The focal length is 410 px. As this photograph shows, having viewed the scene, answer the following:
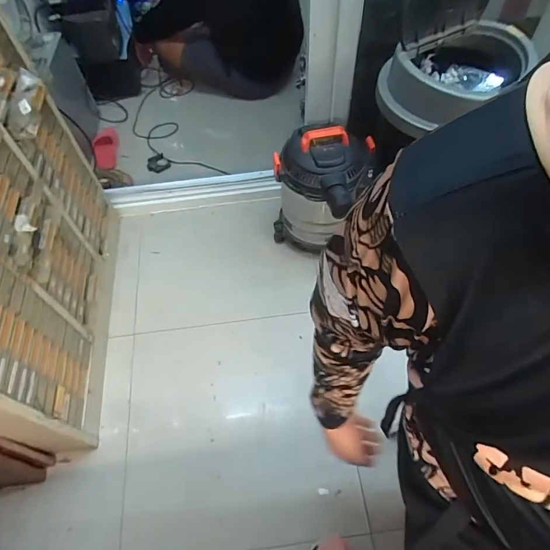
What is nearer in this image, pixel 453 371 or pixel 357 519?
pixel 453 371

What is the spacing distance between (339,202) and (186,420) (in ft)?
2.359

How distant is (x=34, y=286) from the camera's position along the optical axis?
896 millimetres

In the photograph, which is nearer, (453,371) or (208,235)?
(453,371)

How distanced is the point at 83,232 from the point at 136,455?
0.635 m

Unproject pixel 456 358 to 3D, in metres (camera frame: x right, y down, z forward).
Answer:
(0.112, 0.052, 0.250)

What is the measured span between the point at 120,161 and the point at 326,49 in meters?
0.998

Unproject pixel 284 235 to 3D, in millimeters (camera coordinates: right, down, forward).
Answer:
(33, -135, 1392)

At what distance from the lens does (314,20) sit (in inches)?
43.36

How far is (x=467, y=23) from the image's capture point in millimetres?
1029

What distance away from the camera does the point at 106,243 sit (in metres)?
1.295

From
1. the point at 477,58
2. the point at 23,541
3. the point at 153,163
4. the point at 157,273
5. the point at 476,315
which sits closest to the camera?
the point at 476,315

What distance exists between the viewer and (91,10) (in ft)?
5.505

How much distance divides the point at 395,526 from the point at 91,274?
1.043 m

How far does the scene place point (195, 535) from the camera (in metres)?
0.979

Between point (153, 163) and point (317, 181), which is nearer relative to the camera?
point (317, 181)

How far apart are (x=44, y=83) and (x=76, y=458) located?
950mm

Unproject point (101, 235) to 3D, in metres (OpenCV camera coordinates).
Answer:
(-0.546, -0.124, 1.275)

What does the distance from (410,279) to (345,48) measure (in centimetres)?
123.2

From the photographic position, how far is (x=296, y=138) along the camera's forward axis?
1.181 meters

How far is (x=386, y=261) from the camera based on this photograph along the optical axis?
253mm

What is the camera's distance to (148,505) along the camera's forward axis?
3.277ft

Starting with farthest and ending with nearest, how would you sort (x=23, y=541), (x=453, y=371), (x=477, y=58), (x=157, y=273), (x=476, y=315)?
(x=157, y=273), (x=477, y=58), (x=23, y=541), (x=453, y=371), (x=476, y=315)
